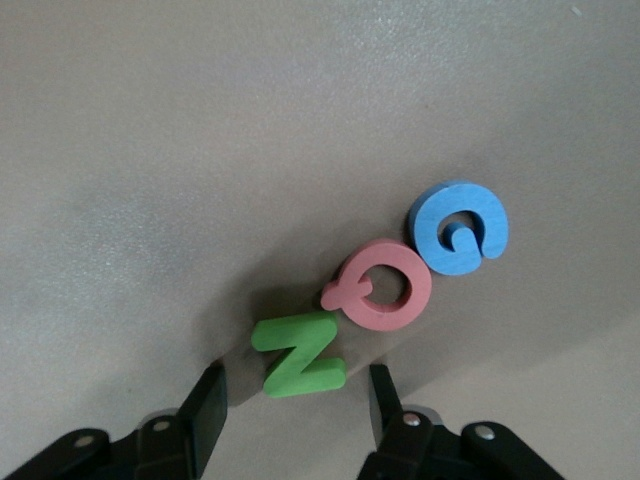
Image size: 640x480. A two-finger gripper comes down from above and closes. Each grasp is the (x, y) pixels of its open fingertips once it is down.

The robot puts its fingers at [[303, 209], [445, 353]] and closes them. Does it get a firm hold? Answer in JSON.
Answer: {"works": true}

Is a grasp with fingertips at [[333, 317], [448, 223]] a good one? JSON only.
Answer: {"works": false, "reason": "too_narrow"}

